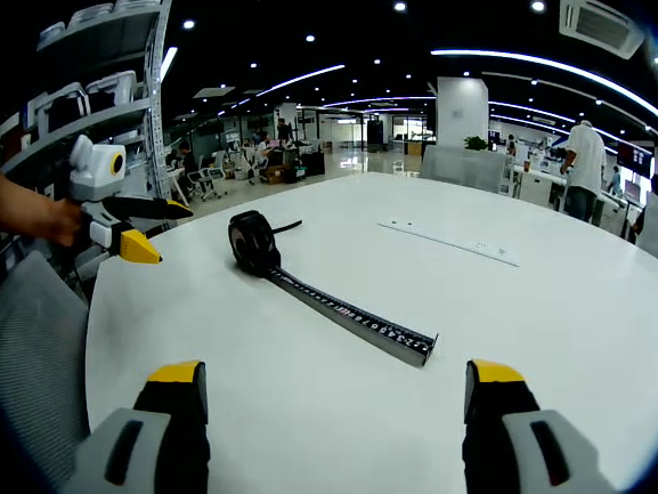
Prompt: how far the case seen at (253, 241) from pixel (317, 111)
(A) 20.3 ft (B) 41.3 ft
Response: A

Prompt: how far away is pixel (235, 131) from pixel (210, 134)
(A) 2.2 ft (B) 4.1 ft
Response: A

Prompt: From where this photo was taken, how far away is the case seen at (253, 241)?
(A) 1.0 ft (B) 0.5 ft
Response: A

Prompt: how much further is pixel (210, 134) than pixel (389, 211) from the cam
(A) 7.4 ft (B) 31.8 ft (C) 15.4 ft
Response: C

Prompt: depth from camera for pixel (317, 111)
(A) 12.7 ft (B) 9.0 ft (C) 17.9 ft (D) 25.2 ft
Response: C

